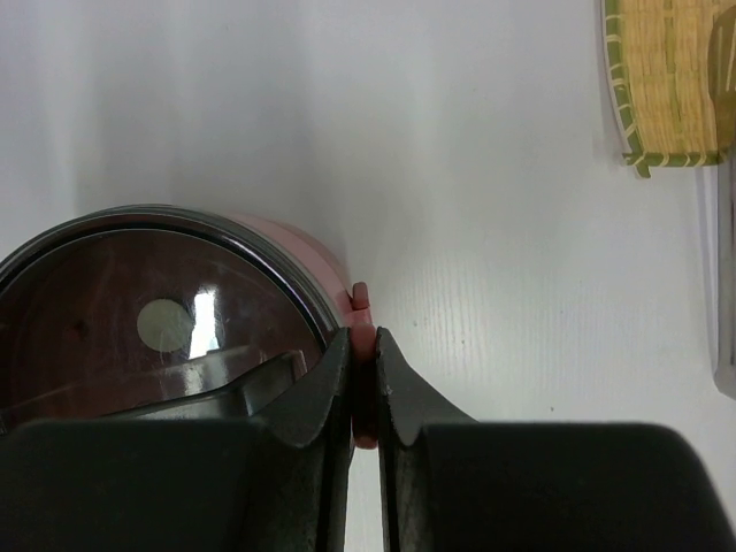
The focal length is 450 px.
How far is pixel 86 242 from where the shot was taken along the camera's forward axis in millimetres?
166

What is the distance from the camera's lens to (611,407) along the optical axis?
34.0 cm

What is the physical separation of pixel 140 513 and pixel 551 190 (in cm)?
33.7

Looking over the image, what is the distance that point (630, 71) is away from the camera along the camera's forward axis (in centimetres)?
30.5

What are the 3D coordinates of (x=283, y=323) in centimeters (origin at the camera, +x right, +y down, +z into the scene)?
(-3.1, 1.8, 16.9)

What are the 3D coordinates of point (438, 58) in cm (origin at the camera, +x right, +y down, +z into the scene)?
(5.1, -15.3, 31.2)

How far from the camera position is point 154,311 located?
0.178 m

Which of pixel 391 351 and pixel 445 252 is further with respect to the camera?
pixel 445 252

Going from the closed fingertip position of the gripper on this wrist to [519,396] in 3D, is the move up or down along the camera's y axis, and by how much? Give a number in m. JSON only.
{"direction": "down", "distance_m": 0.069}

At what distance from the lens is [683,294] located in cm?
33.2

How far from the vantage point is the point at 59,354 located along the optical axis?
0.181m

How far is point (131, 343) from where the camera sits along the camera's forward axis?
0.182 metres

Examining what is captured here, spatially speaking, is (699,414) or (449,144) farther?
(699,414)

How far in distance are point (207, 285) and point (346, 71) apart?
0.681ft

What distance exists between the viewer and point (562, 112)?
31.7cm

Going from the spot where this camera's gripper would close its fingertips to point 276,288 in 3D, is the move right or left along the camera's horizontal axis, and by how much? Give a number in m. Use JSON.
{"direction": "left", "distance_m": 0.031}

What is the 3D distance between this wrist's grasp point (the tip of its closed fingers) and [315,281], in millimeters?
28

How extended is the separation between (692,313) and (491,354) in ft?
0.506

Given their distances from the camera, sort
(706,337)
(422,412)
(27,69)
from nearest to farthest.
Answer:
(422,412)
(27,69)
(706,337)

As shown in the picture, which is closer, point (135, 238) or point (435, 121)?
point (135, 238)

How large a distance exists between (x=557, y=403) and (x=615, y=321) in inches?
2.96

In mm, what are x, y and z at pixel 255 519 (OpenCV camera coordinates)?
(-8, 18, 33)

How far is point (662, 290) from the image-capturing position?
13.03 inches

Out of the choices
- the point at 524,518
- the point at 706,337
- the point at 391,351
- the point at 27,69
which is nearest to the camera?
the point at 524,518

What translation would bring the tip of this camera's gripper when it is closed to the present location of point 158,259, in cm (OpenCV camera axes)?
(-7.8, -2.8, 2.2)

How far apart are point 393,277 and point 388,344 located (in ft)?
0.658

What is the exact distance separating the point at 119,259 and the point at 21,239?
21.7 centimetres
